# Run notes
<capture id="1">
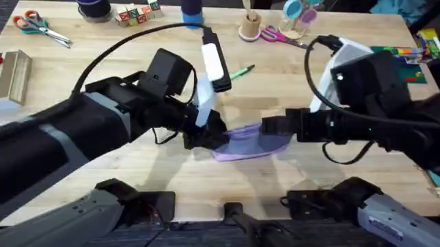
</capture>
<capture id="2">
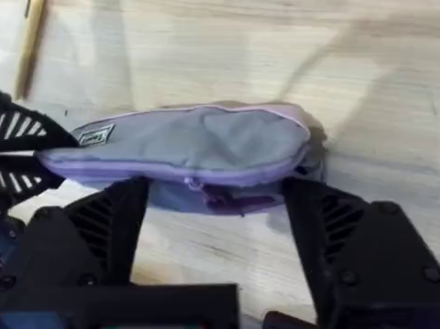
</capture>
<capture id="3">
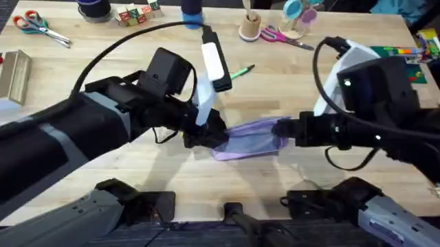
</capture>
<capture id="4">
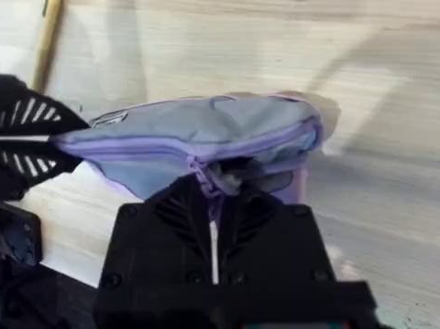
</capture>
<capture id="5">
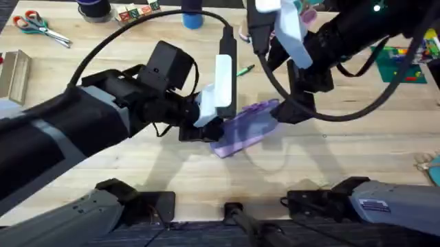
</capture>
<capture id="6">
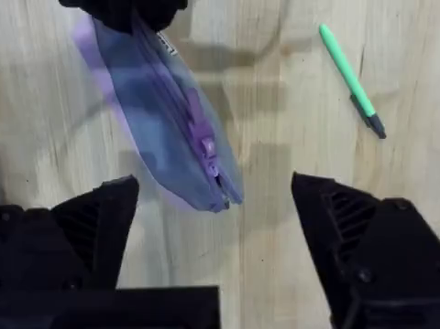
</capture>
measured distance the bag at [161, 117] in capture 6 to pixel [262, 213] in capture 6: 19 cm
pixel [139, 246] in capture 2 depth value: 35 cm
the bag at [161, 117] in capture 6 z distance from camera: 27 cm
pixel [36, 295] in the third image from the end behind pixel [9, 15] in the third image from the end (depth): 168 cm
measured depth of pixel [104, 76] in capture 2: 30 cm
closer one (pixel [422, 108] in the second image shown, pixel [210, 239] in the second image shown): pixel [422, 108] in the second image shown
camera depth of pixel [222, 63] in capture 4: 27 cm
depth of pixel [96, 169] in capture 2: 22 cm
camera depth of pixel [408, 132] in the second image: 23 cm
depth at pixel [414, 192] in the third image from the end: 25 cm
